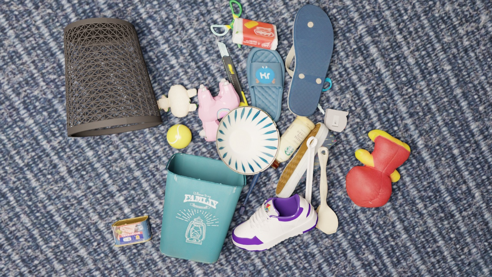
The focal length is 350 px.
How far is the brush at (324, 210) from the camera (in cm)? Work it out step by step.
Edges: (326, 148), (326, 234)
Real size across the line of sight ≈ 23.1 cm
Apparent size = 234 - 148 = 86 px
Distance from the camera = focal length × real size / apparent size = 350 × 23.1 / 86 = 94.0 cm
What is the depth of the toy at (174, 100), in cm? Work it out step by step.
Edges: (157, 103), (196, 104)
Real size across the line of sight ≈ 10.3 cm
Apparent size = √((196 - 157)² + (104 - 103)²) = 39 px
Distance from the camera = focal length × real size / apparent size = 350 × 10.3 / 39 = 92.4 cm
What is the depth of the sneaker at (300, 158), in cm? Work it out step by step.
Edges: (328, 129), (275, 193)
Real size across the line of sight ≈ 22.5 cm
Apparent size = √((328 - 275)² + (193 - 129)²) = 83 px
Distance from the camera = focal length × real size / apparent size = 350 × 22.5 / 83 = 94.9 cm
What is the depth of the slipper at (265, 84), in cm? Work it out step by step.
Edges: (277, 51), (273, 119)
Real size across the line of sight ≈ 18.3 cm
Apparent size = √((277 - 273)² + (119 - 51)²) = 68 px
Distance from the camera = focal length × real size / apparent size = 350 × 18.3 / 68 = 94.2 cm
